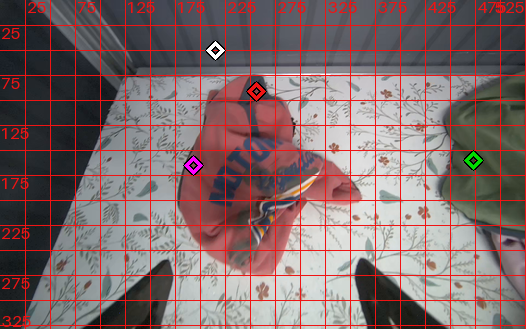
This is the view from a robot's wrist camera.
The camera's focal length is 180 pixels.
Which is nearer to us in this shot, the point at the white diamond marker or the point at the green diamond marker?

That would be the point at the green diamond marker.

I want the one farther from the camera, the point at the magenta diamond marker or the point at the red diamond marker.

The point at the red diamond marker is deeper.

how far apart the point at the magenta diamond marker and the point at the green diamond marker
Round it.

Estimated: 37 cm.

